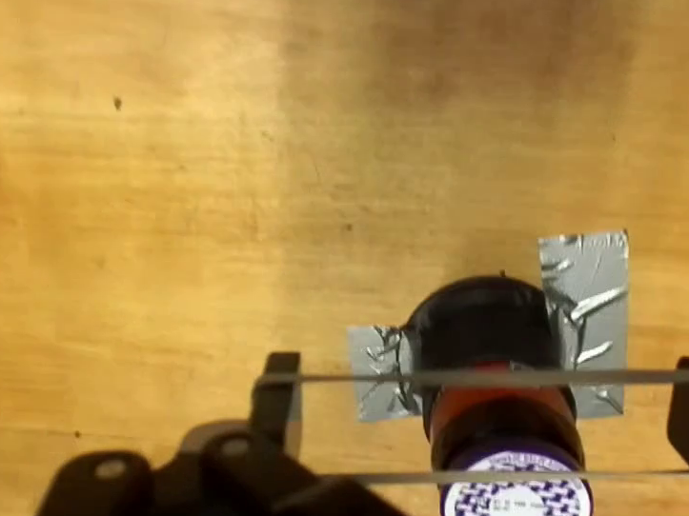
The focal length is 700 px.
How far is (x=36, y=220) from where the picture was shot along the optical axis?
419 millimetres

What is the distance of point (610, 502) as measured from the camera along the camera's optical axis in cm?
46.5

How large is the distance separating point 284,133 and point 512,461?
0.208m

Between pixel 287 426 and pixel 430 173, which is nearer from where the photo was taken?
pixel 287 426

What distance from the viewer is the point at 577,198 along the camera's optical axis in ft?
1.263

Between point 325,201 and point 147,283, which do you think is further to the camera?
point 147,283

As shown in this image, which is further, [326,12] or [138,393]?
[138,393]

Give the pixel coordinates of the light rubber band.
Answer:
(629, 377)

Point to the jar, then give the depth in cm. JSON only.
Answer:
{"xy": [515, 506], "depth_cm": 30.5}

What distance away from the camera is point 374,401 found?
447mm

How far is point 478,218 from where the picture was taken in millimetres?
394

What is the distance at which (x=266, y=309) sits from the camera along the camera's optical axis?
42.9 centimetres

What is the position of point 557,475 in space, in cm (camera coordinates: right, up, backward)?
(9.1, -9.4, -29.5)

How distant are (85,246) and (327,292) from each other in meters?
0.148

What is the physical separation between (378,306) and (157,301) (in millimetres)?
136

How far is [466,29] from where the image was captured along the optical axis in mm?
357

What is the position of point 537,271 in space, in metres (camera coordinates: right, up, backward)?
(0.112, -0.008, -0.404)

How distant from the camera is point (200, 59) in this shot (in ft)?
1.227

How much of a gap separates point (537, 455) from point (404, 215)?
0.518ft
